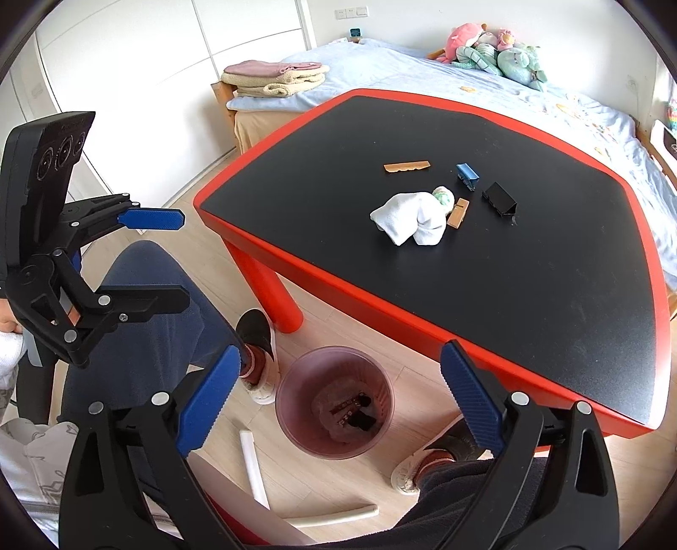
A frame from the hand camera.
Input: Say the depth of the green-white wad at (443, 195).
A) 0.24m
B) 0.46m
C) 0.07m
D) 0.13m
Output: A) 0.24m
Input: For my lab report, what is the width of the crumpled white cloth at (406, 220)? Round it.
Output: 0.04m
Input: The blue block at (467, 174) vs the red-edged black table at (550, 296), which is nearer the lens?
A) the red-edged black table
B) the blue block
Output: A) the red-edged black table
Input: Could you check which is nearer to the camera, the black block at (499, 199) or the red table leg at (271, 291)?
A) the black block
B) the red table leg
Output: A) the black block
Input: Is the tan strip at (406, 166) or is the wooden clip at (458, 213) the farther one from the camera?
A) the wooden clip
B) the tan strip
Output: B) the tan strip
